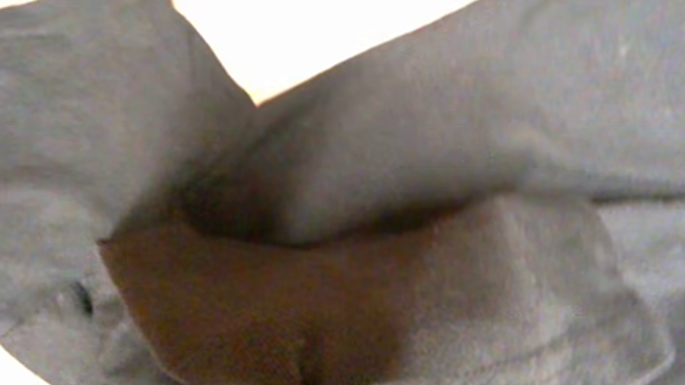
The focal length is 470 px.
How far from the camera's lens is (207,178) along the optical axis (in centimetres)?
23.9

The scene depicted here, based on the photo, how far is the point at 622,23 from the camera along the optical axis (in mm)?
233

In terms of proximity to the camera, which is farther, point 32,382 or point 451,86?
point 32,382

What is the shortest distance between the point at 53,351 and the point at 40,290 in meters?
0.035

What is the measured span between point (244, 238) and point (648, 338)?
0.220 meters

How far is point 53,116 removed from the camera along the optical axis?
9.01 inches

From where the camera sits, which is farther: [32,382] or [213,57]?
[32,382]

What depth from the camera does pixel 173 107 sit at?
0.231 metres

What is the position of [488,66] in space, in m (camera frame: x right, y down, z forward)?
(0.072, -0.062, 0.234)

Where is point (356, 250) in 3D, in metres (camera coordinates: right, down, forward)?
(0.006, 0.030, 0.240)

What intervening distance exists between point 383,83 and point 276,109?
55 mm

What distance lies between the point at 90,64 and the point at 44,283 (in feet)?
0.382

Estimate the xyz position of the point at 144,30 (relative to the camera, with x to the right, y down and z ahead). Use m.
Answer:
(-0.098, -0.080, 0.223)

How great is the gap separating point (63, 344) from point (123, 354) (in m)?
0.033

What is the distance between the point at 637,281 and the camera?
0.820ft

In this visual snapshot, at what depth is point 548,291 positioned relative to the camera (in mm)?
245

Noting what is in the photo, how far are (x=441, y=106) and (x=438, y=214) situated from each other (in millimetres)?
56

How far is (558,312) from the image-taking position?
0.810ft

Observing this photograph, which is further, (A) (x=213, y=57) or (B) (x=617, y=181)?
(B) (x=617, y=181)

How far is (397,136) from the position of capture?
23.9cm

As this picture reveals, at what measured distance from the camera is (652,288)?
25.1cm
